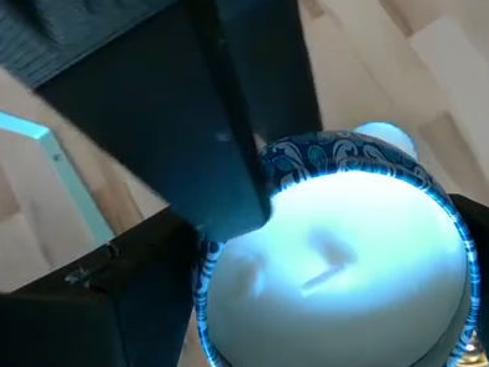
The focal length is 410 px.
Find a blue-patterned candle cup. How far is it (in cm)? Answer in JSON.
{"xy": [338, 291], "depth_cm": 9.5}
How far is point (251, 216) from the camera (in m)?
0.07
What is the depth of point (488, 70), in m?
0.33
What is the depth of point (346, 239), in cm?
8.8
